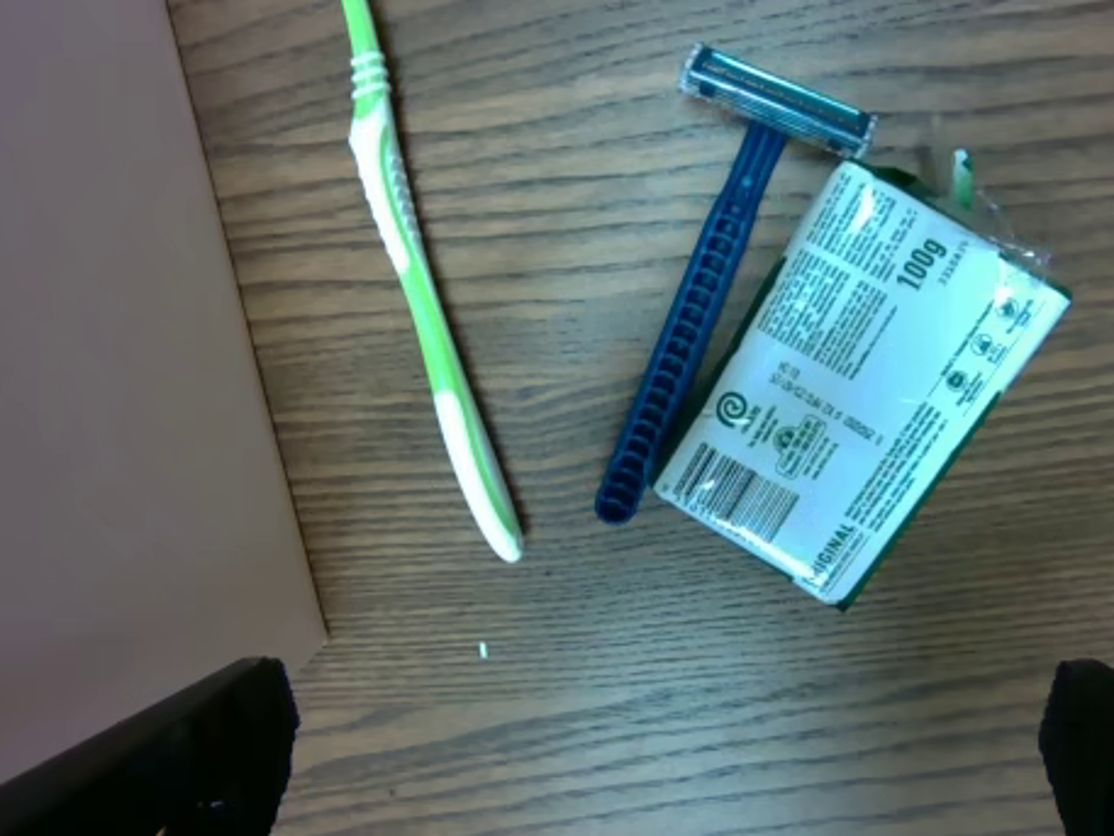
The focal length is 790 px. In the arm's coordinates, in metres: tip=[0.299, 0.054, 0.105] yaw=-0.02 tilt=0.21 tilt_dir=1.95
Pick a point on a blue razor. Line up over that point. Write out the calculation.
Blue razor: pixel (786, 110)
Where the gripper would land: (690, 479)
Error right in the picture ≈ 0.019 m
Error up in the picture ≈ 0.081 m
Picture right, in the arm's axes = (cos(yaw), sin(yaw)) = (cos(-0.02), sin(-0.02)) = (1.000, -0.020)
Picture up, in the arm's axes = (-sin(yaw), cos(yaw)) = (0.020, 1.000)
Move = error right × picture right + error up × picture up = 0.019 × (1.000, -0.020) + 0.081 × (0.020, 1.000) = (0.021, 0.081) m
New position = tip + move = (0.299, 0.054) + (0.021, 0.081) = (0.320, 0.135) m
Distance to move = √(0.021² + 0.081²) = 0.084 m
Already lined up (within 0.02 m)? 0.084 ≥ 0.02, so no
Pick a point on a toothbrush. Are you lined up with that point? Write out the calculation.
Toothbrush: pixel (374, 130)
Where the gripper would land: (690, 479)
Error right in the picture ≈ -0.078 m
Error up in the picture ≈ 0.079 m
Picture right, in the arm's axes = (cos(yaw), sin(yaw)) = (cos(-0.02), sin(-0.02)) = (1.000, -0.020)
Picture up, in the arm's axes = (-sin(yaw), cos(yaw)) = (0.020, 1.000)
Move = error right × picture right + error up × picture up = -0.078 × (1.000, -0.020) + 0.079 × (0.020, 1.000) = (-0.076, 0.081) m
New position = tip + move = (0.299, 0.054) + (-0.076, 0.081) = (0.223, 0.135) m
Distance to move = √((-0.076)² + 0.081²) = 0.111 m
Lined up (within 0.02 m)? 0.111 ≥ 0.02, so no
